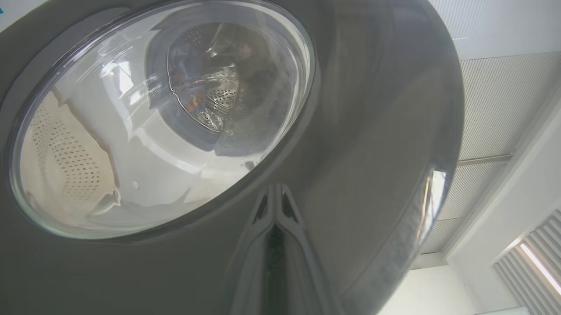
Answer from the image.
Operator: please estimate depth for the point at (46, 144)
Report lengths in mm. Roughly is fine.
Robot: 413
Operator: How much distance separates the camera from the point at (79, 121) (mm)? Roughly is fine.
Robot: 423
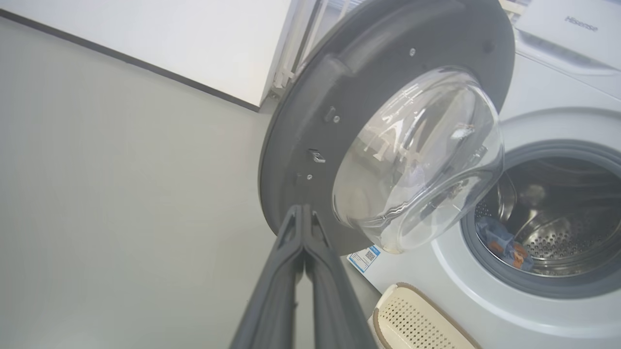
Operator: please estimate depth for the dark baseboard at (144, 64)
Report lengths in mm. Roughly is fine.
Robot: 1272
Operator: How much distance separates the camera from the point at (313, 68) (mm)? Roughly is fine.
Robot: 224
